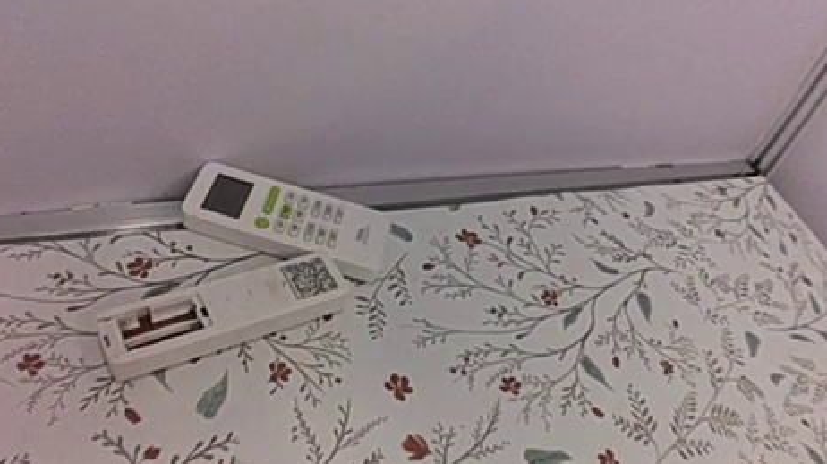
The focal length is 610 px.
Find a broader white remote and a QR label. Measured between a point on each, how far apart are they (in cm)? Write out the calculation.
Broader white remote: at (280, 219), depth ~ 38.8 cm
QR label: at (308, 276), depth ~ 35.8 cm
Gap in the image plane ~ 4.3 cm
Depth gap = 38.8 - 35.8 = 3.0 cm
Total distance = sqrt(gap in the image plane**2 + depth gap**2) = sqrt(4.3**2 + 3.0**2) = 5.2 cm
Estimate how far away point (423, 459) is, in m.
0.321
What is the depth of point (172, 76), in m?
0.335
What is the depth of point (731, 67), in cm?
61.1
